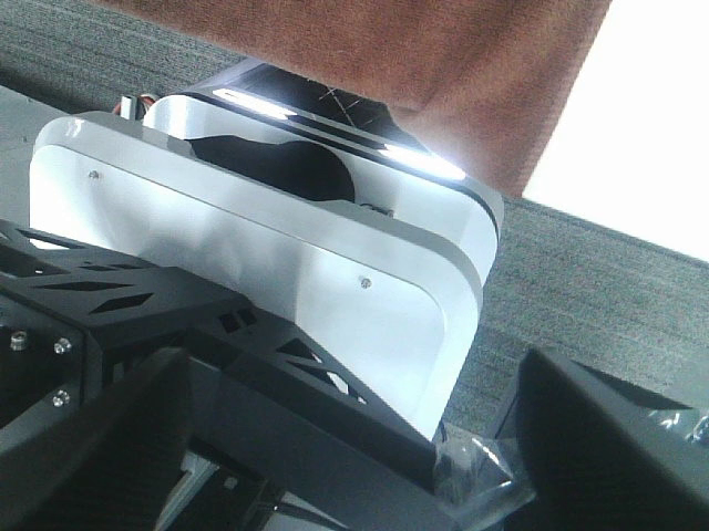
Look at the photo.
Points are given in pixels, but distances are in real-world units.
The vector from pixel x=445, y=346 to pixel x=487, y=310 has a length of 62 centimetres.
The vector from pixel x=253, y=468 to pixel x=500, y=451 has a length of 18 centimetres.
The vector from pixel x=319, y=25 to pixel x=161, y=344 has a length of 23 centimetres.
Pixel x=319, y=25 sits 24 centimetres from the camera.
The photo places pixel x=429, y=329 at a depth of 45 centimetres.
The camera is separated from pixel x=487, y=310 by 105 centimetres.
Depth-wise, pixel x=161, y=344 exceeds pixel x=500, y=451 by 12 centimetres.
